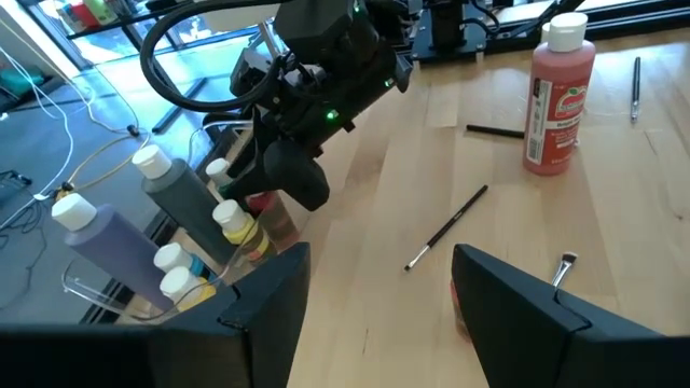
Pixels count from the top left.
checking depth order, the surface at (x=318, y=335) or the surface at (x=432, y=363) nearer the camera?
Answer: the surface at (x=432, y=363)
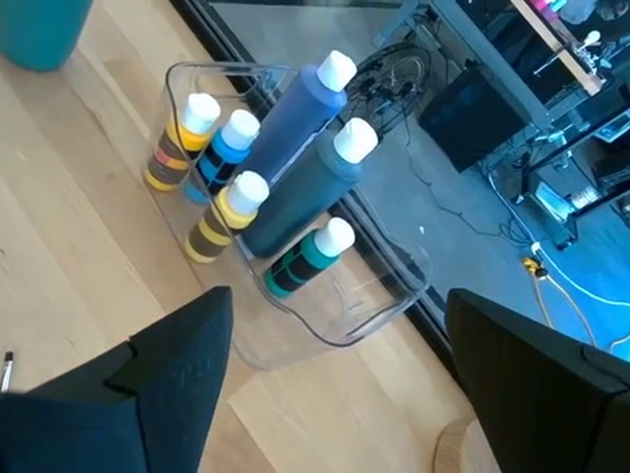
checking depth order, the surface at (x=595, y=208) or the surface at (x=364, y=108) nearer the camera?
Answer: the surface at (x=364, y=108)
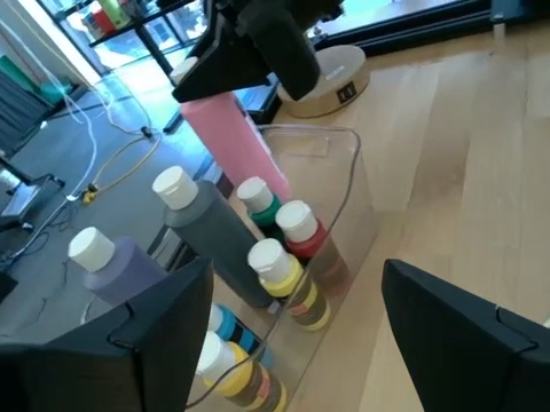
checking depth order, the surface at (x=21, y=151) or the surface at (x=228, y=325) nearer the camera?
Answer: the surface at (x=228, y=325)
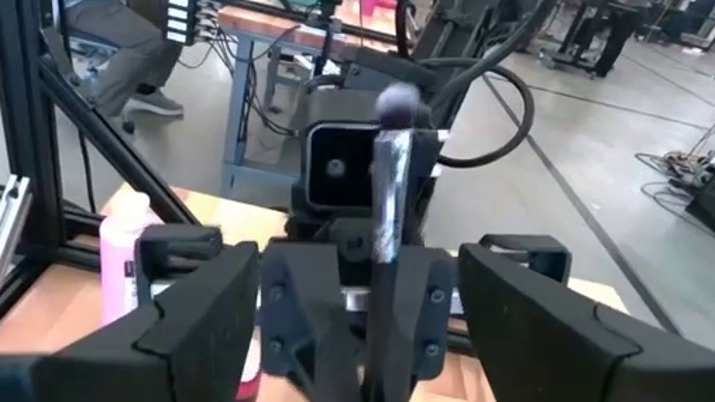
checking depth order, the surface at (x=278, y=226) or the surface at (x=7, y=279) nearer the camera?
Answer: the surface at (x=7, y=279)
